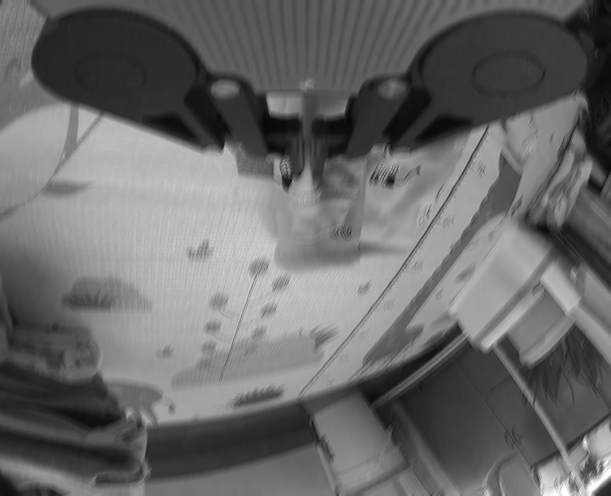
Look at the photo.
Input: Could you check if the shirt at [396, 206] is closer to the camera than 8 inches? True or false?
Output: False
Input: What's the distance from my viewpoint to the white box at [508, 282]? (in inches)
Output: ~24.6 inches
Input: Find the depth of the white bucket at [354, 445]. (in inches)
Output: ~37.5 inches
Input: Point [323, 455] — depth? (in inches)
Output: ~39.1 inches
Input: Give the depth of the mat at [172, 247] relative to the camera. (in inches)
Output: ~9.5 inches
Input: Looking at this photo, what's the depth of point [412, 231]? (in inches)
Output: ~13.9 inches
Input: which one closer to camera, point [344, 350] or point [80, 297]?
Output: Point [80, 297]
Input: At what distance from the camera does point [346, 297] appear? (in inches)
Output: ~17.4 inches
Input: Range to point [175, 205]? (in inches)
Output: ~8.6 inches
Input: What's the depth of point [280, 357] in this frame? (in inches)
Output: ~19.3 inches
